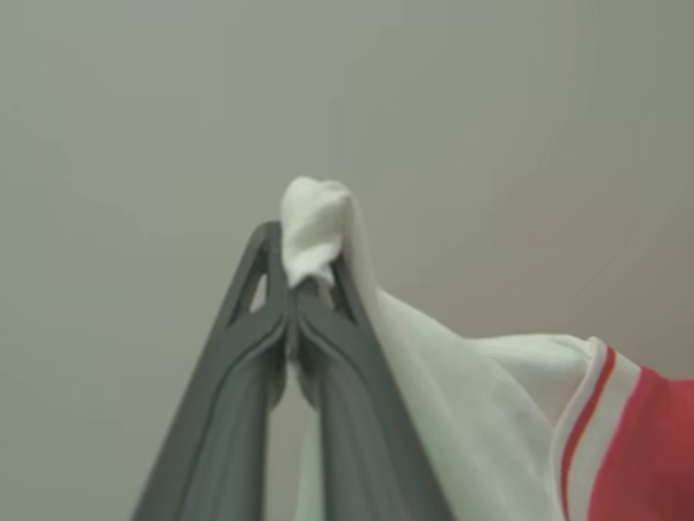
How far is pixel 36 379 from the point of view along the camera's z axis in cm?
35.6

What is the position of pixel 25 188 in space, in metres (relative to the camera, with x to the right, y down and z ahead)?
(-0.197, -0.044, 0.322)

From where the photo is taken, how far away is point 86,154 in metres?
0.33

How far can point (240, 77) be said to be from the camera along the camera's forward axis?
0.33 metres

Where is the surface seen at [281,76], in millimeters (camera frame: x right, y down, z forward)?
(-40, -114, 337)

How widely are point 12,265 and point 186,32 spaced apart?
0.596 ft

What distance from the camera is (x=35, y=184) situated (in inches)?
12.72

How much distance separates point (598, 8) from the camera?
36.0 centimetres

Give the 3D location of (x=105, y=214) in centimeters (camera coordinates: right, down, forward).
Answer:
(-15.1, -2.9, 33.6)

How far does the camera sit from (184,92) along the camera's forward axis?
0.33 m

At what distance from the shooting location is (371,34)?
13.61 inches

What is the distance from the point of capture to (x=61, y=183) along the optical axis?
32.6cm

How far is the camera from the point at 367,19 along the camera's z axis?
0.34 meters
